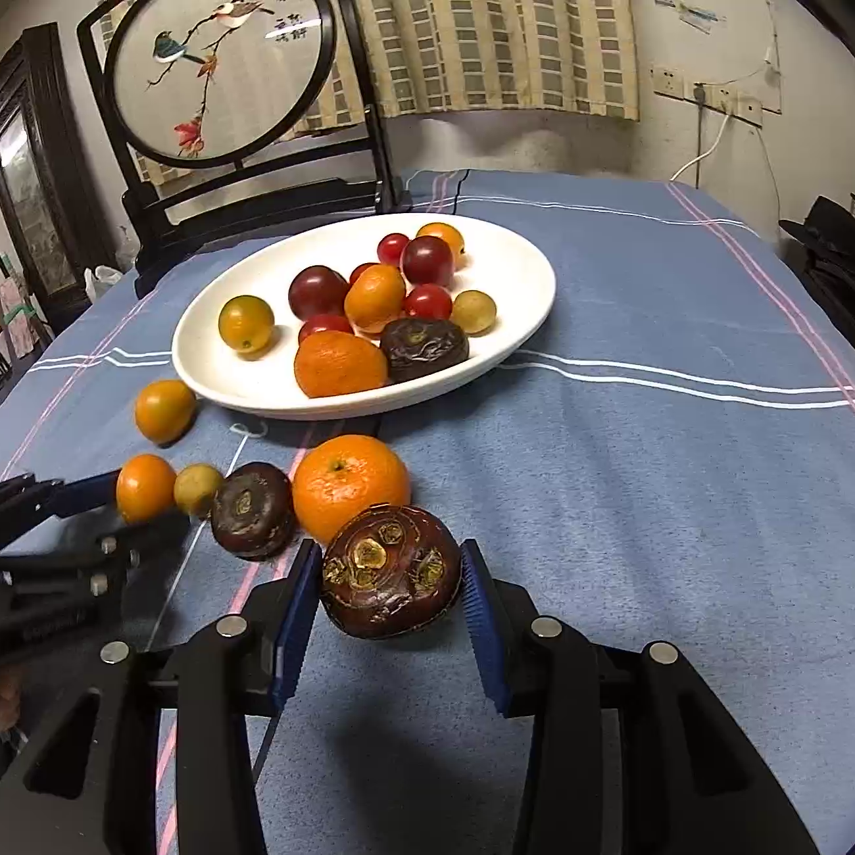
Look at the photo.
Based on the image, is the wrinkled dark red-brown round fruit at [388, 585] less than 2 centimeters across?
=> No
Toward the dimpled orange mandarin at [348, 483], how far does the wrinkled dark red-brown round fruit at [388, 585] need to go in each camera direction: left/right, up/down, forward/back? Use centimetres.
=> 1.4 centimeters to the left, 2.4 centimeters up and 3.7 centimeters forward
